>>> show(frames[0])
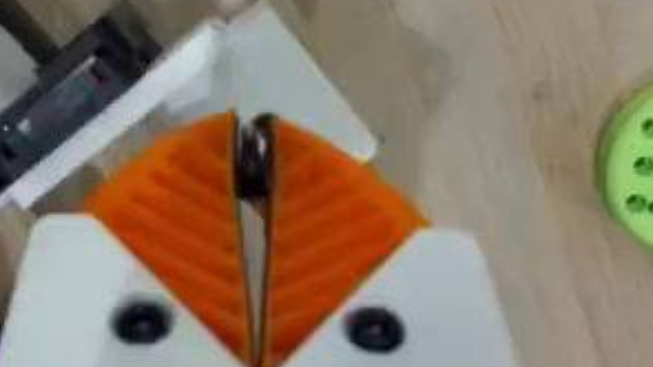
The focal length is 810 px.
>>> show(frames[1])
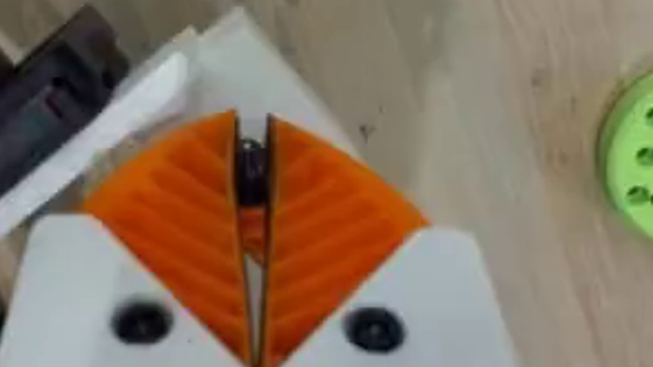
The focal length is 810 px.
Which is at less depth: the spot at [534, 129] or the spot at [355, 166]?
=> spot at [355, 166]
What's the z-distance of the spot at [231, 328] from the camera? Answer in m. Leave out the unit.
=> 0.143
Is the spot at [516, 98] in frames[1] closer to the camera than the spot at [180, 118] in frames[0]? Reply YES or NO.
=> NO
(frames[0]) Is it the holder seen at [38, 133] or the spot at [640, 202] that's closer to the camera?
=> holder seen at [38, 133]
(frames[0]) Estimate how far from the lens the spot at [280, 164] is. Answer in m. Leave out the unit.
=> 0.179
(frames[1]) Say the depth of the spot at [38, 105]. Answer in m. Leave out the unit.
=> 0.180
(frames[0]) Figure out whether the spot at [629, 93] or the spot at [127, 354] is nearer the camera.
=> spot at [127, 354]
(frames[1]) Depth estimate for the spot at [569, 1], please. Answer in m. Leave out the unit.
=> 0.373
